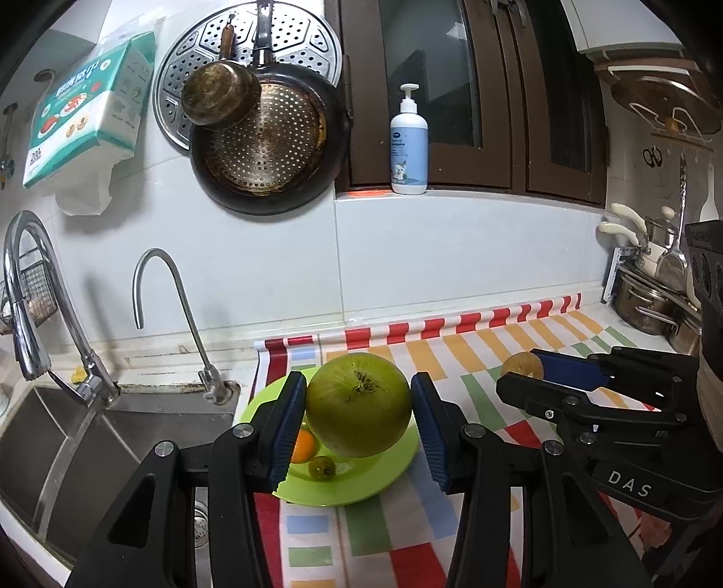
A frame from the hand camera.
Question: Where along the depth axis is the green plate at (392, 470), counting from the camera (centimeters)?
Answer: 24.9

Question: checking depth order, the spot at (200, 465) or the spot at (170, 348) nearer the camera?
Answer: spot at (200, 465)

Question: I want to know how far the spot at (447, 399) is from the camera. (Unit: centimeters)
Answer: 35.6

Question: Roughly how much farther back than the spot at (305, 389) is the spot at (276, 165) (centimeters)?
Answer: 19.5

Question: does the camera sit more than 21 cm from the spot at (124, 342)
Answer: Yes

